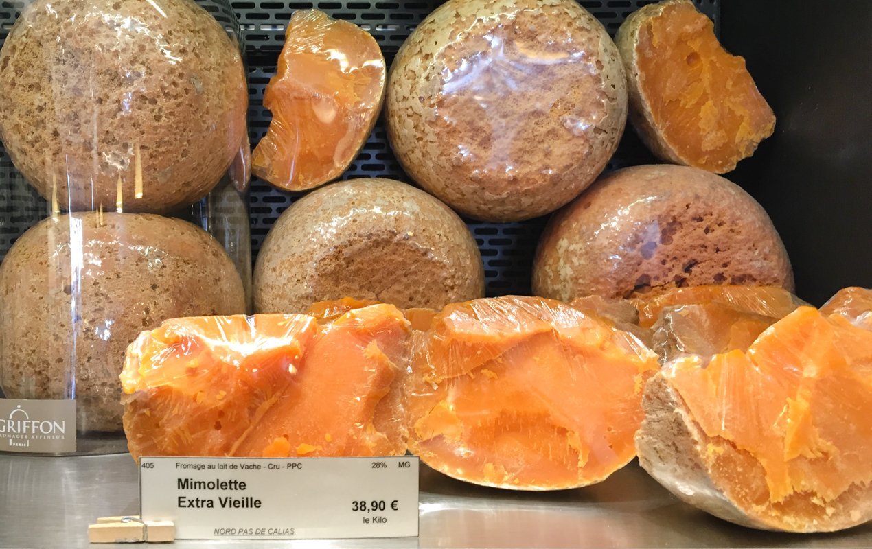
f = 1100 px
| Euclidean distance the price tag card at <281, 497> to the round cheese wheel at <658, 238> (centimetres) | 38.9 |
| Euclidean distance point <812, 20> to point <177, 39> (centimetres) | 50.0 |
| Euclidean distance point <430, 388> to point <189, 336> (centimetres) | 14.9 |
